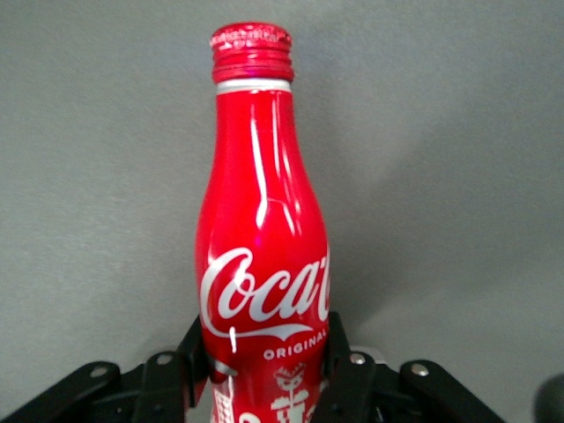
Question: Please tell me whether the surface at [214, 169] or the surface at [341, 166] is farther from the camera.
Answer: surface at [341, 166]

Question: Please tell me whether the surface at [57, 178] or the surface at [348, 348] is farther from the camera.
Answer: surface at [57, 178]

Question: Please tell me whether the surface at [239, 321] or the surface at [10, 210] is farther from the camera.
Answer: surface at [10, 210]

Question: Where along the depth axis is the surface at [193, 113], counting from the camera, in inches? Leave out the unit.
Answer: 5.7

